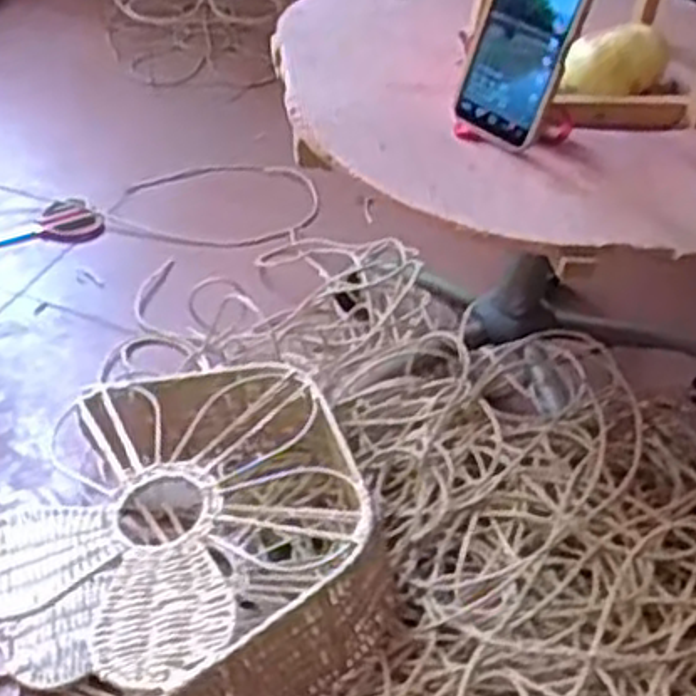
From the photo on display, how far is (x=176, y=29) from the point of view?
5.671 ft

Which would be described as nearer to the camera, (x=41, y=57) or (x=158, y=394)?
(x=158, y=394)

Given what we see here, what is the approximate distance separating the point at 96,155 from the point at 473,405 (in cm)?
79.1

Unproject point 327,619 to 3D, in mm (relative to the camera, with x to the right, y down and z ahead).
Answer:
(-15, 206, 817)

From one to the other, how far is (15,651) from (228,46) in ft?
3.552

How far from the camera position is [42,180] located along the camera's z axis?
4.873ft

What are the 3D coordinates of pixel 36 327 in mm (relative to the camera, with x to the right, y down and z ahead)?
(-365, -24, 1253)

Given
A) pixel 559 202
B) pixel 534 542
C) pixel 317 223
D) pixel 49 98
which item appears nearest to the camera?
pixel 559 202

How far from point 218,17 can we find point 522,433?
100.5 cm

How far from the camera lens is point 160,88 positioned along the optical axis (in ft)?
5.453

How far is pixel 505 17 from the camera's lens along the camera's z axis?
0.816 metres

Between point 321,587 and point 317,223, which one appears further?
point 317,223

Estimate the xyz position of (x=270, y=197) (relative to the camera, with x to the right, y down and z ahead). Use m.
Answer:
(-0.105, -0.204, 1.453)

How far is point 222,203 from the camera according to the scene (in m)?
1.447

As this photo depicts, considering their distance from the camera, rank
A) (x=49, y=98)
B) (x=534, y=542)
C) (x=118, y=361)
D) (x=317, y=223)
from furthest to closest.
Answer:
1. (x=49, y=98)
2. (x=317, y=223)
3. (x=118, y=361)
4. (x=534, y=542)

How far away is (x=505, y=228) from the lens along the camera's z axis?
0.791m

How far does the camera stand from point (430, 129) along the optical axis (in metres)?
0.871

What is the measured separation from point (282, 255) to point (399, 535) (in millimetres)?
501

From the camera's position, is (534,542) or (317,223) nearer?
(534,542)

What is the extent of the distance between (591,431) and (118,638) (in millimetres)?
429

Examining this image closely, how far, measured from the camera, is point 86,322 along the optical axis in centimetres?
126.2

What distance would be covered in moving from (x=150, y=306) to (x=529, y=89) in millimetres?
608

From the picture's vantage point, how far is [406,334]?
1.145 meters
